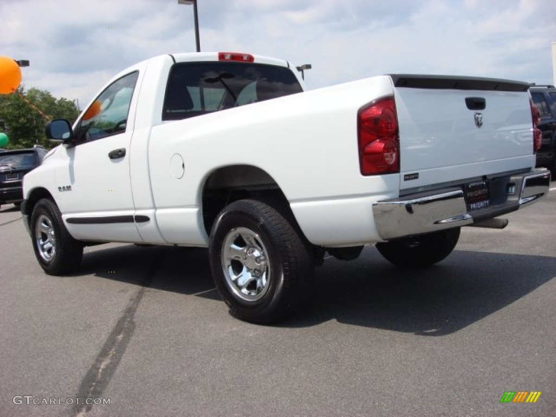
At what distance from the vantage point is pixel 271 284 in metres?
3.82

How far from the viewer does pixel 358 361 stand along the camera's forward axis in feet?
10.8

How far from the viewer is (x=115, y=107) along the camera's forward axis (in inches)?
204

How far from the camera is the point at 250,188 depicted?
14.1 feet

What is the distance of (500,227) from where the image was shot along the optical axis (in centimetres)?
418

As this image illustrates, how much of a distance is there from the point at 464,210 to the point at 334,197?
0.84 metres

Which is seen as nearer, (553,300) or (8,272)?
(553,300)

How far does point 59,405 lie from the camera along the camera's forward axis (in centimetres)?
301

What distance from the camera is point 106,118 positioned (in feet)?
17.4

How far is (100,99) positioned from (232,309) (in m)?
2.68

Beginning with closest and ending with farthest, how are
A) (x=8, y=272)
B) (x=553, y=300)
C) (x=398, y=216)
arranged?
1. (x=398, y=216)
2. (x=553, y=300)
3. (x=8, y=272)

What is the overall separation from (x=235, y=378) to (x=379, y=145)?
5.10ft

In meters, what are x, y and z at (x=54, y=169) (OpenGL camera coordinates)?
(-2.33, 0.41, -5.85)

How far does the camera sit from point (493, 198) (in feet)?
13.3

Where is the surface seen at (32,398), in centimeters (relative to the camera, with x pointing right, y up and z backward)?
(-136, -106, -313)

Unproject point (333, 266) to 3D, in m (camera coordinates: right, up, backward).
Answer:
(0.57, -0.60, -5.80)

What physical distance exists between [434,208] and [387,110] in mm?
651

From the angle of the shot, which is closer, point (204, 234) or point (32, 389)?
point (32, 389)

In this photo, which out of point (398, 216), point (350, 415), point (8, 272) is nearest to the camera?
point (350, 415)

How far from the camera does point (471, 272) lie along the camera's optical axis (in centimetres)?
510

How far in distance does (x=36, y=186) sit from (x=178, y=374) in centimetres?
379

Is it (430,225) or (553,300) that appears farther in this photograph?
(553,300)

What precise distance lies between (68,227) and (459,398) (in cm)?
437
